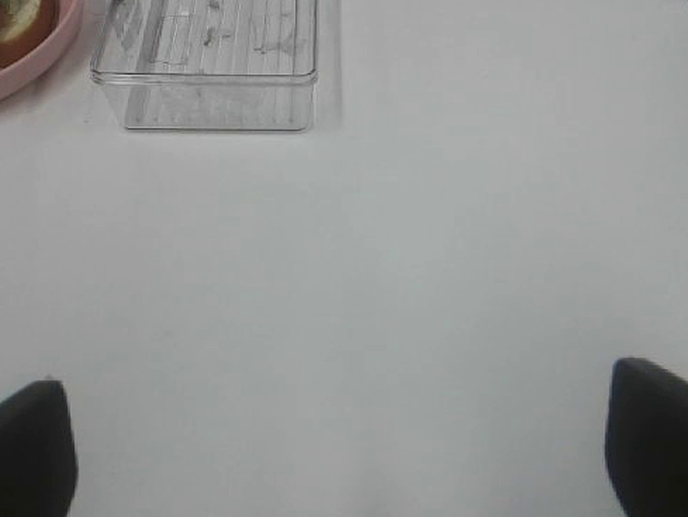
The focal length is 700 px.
Operator: So how far away from us is point (401, 34) in this picture (cm)? Just the number.
Robot: 50.0
Operator: How far apart, point to point, are point (342, 264) and point (673, 38) (cm)? Just the number.
Robot: 30.4
Operator: From the camera's point of view, which is nearer: point (352, 19) or point (61, 276)?
Robot: point (61, 276)
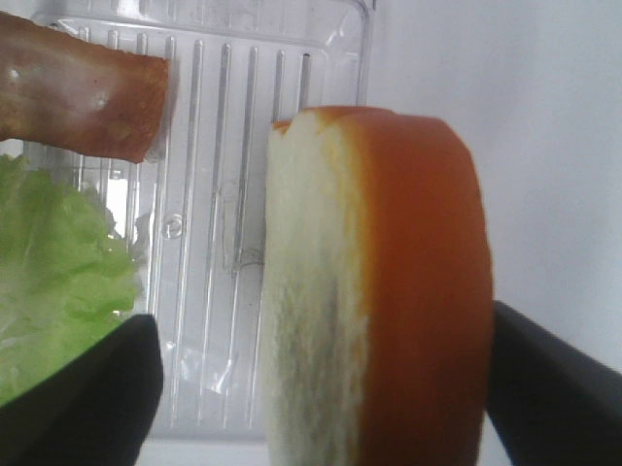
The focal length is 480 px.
Operator: So how far away from us is point (256, 226) in this picture (cm)? Just the number.
Robot: 20.8
Operator: How far apart, point to point, are point (130, 120) and point (415, 230) (cm)? Just the number.
Robot: 14.5
Operator: From the camera's point of view, which is nearer: point (130, 120) or point (347, 343)?
Robot: point (347, 343)
